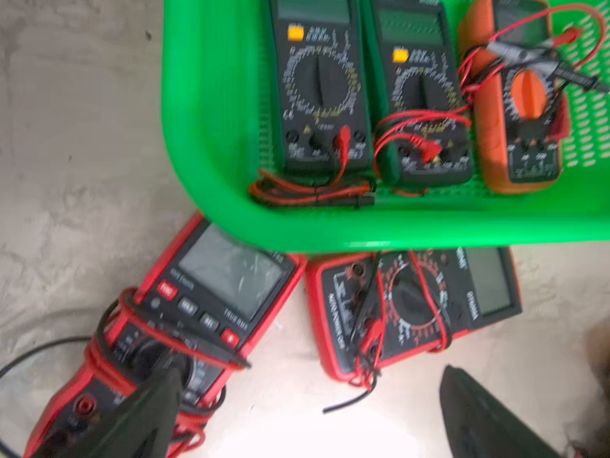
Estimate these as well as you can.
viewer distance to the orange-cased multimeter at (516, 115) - 9 in
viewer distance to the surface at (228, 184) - 5 in
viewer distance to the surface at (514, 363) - 10 in
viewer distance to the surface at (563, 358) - 10 in
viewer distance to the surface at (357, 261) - 8 in
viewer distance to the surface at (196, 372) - 6 in
